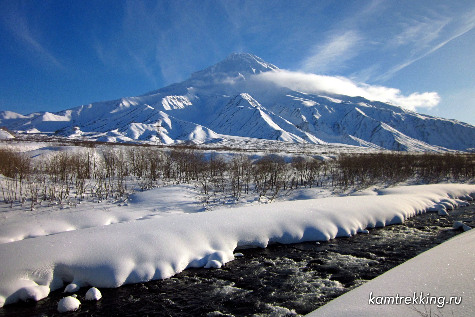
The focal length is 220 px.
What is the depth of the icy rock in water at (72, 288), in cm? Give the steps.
Endpoints: (65, 287), (79, 288)
Physical span: about 34.1 cm
Span in the image = sqrt((79 - 65)^2 + (288 - 287)^2) = 14 px
Depth = focal length * physical span / span in the image = 220 * 34.1 / 14 = 535.9 cm
